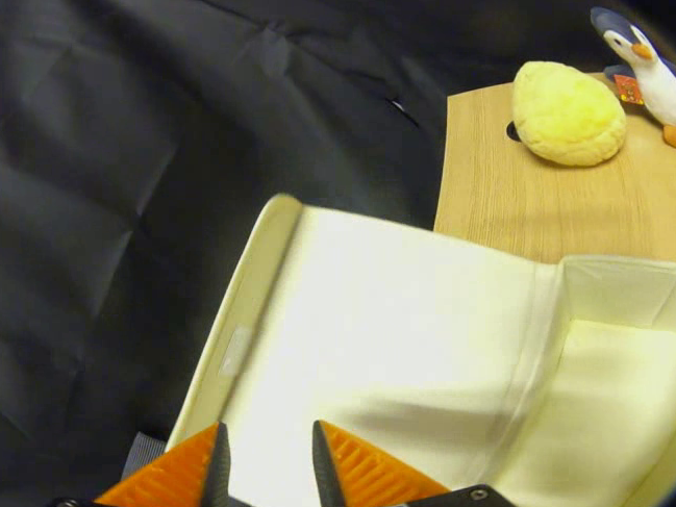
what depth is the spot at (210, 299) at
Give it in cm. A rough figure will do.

Approximately 66 cm

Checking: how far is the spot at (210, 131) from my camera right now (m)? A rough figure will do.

Approximately 0.64 m

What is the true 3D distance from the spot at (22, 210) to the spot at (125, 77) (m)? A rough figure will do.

Approximately 0.36 m

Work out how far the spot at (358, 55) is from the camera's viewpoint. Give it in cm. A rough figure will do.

Approximately 70 cm

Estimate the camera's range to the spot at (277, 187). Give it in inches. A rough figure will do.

Approximately 30 in

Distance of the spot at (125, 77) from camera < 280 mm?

No

